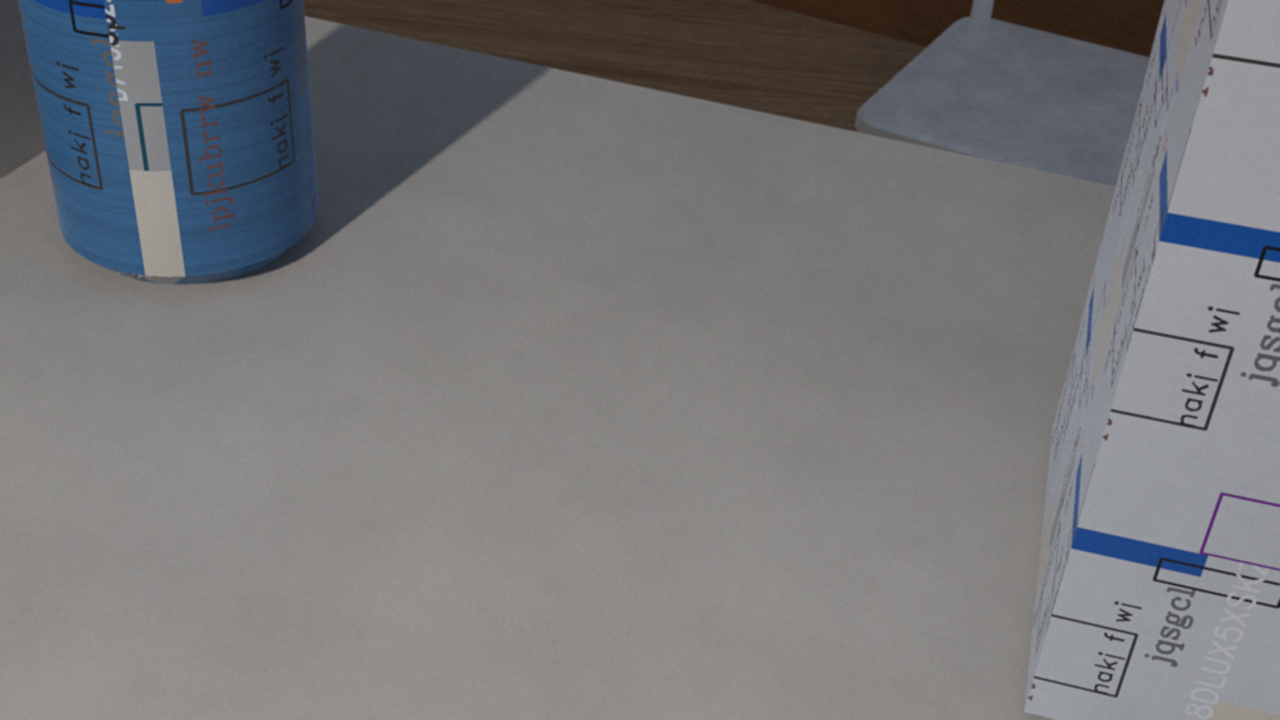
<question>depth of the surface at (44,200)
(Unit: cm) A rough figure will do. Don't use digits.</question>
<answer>Forty-one centimetres</answer>
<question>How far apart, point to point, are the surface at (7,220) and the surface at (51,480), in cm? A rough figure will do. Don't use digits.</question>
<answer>Eleven centimetres</answer>
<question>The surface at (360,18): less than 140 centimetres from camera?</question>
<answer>No</answer>
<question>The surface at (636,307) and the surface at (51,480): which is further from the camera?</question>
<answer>The surface at (636,307)</answer>
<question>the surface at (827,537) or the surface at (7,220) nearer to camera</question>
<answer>The surface at (827,537)</answer>
